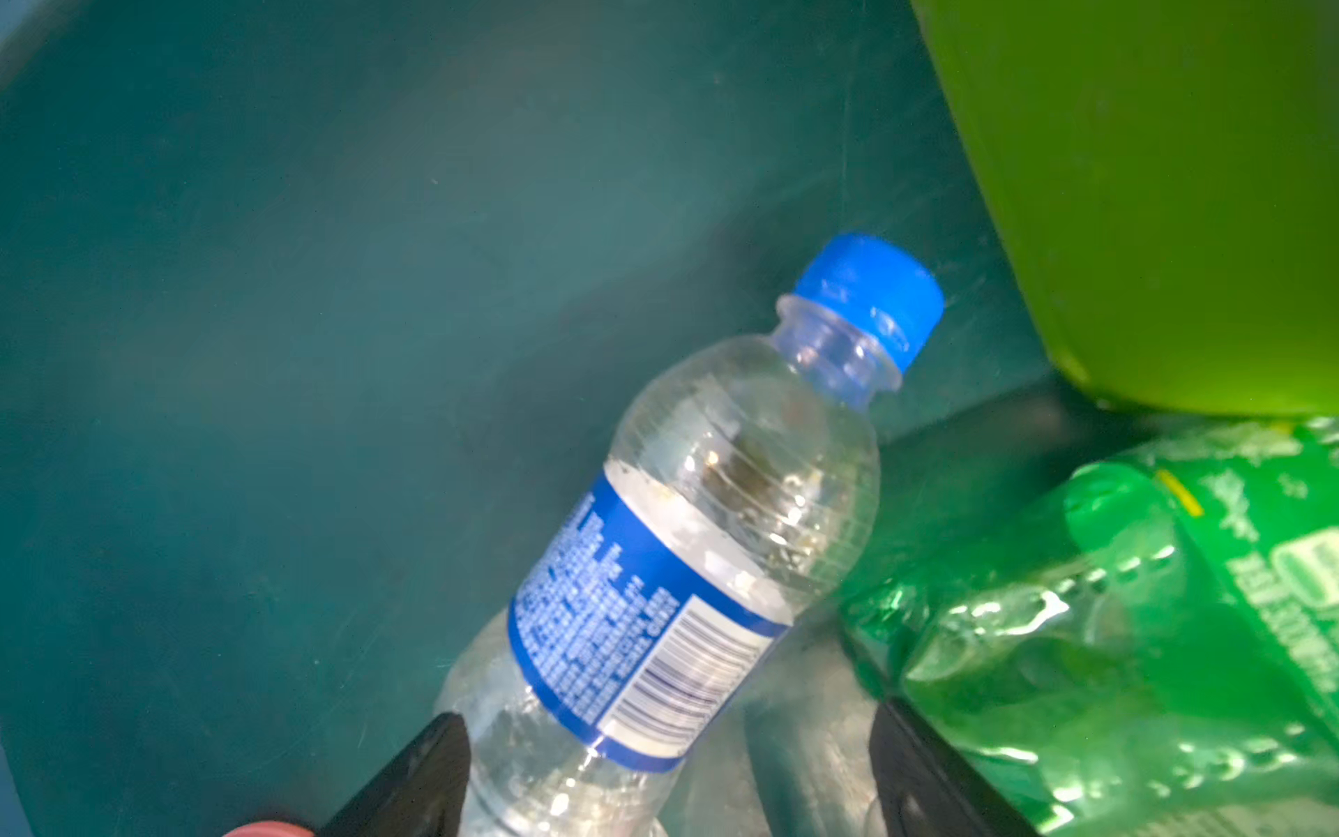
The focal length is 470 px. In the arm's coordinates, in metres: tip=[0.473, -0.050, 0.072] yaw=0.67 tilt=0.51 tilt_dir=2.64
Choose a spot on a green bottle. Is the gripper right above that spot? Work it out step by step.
Green bottle: at (1113, 649)
Where the gripper would land: (655, 727)
Error right in the image ≈ 0.089 m
Error up in the image ≈ 0.015 m
Image right, in the arm's axes = (cos(yaw), sin(yaw)) = (cos(0.67), sin(0.67)) = (0.784, 0.621)
Image up, in the arm's axes = (-sin(yaw), cos(yaw)) = (-0.621, 0.784)
Move = error right × image right + error up × image up = 0.089 × (0.784, 0.621) + 0.015 × (-0.621, 0.784) = (0.060, 0.067) m
Target = tip + move = (0.473, -0.050) + (0.060, 0.067) = (0.533, 0.017) m
Length of the move = √(0.060² + 0.067²) = 0.090 m
Lined up (within 0.02 m)? 0.090 ≥ 0.02, so no
